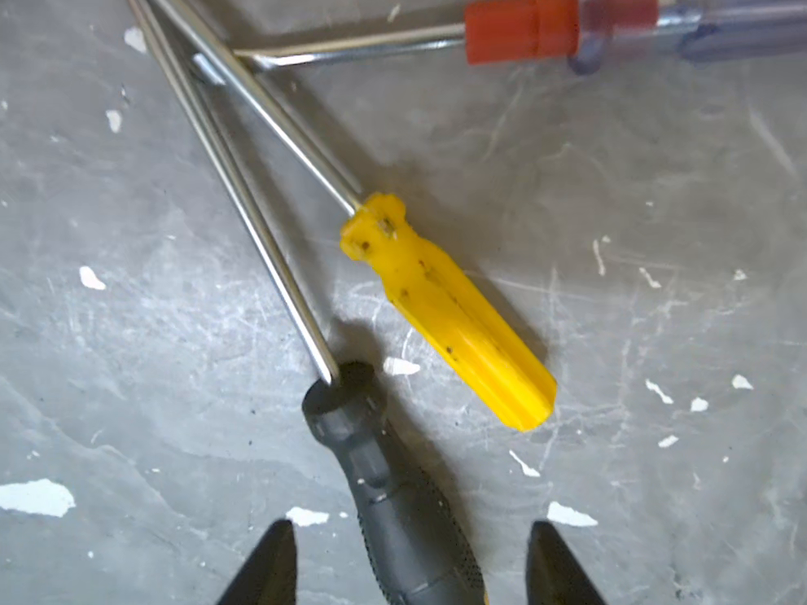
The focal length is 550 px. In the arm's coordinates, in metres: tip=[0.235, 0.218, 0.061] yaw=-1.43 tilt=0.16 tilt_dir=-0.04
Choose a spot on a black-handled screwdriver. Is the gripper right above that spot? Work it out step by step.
Black-handled screwdriver: pixel (397, 506)
Spot straight below the gripper: (387, 390)
Error right in the image: about 0.003 m
Error up in the image: about -0.025 m
Image right, in the arm's axes = (cos(yaw), sin(yaw)) = (cos(-1.43), sin(-1.43)) = (0.140, -0.990)
Image up, in the arm's axes = (-sin(yaw), cos(yaw)) = (0.990, 0.140)
Move = error right * image right + error up * image up = 0.003 * (0.140, -0.990) + (-0.025) * (0.990, 0.140) = (-0.024, -0.006) m
Target = tip + move = (0.235, 0.218) + (-0.024, -0.006) = (0.211, 0.212) m
Distance to move = sqrt((-0.024)^2 + (-0.006)^2) = 0.025 m
Lined up (within 0.02 m)? 0.025 >= 0.02, so no
